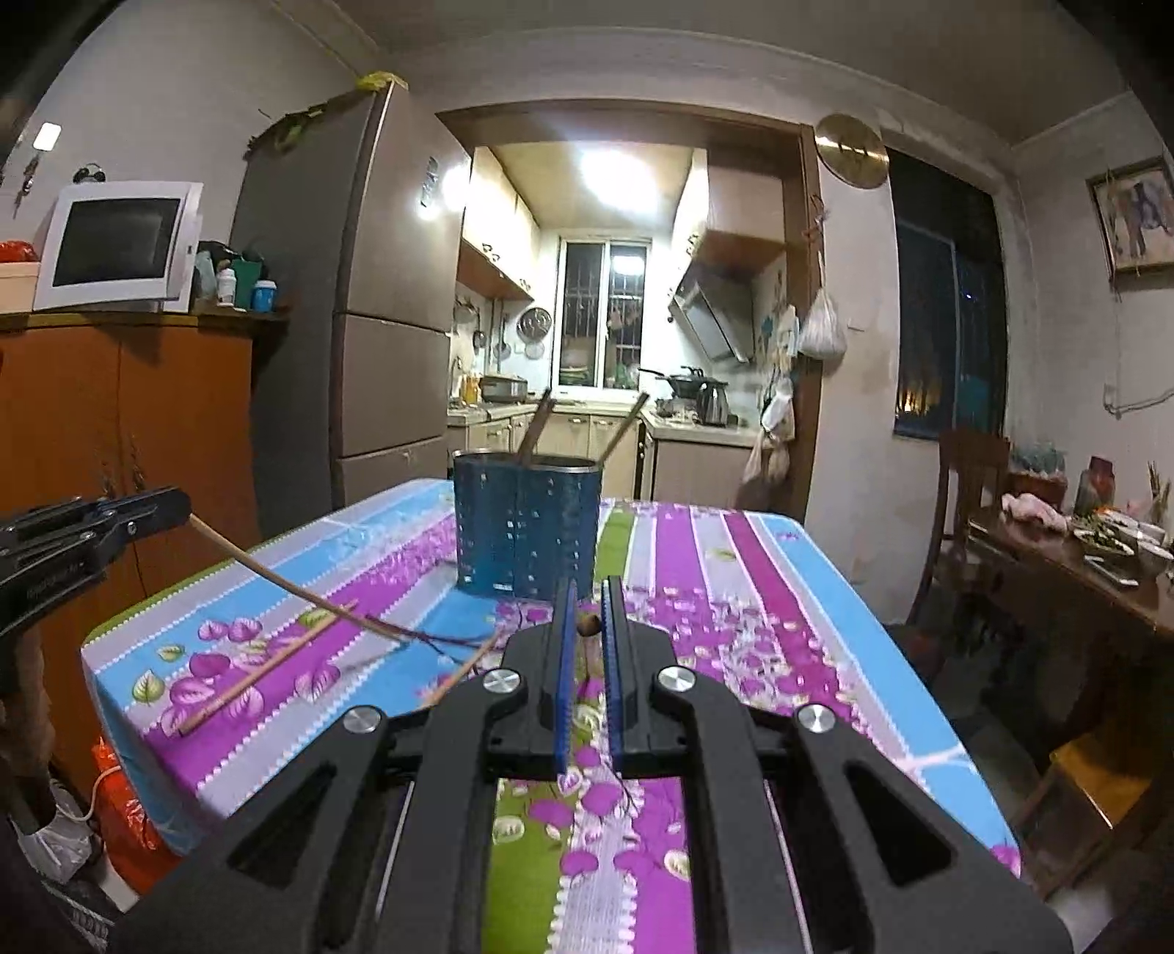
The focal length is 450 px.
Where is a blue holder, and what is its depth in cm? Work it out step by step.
Pixel: (527, 525)
Edge pixels: (456, 521), (597, 531)
Apparent size = sqrt((597 - 456)**2 + (531 - 521)**2) = 141 px
Real size ~ 14.3 cm
Depth = focal length * real size / apparent size = 450 * 14.3 / 141 = 45.6 cm
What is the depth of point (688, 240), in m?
2.090
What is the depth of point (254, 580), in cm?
40.9
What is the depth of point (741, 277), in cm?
224.3
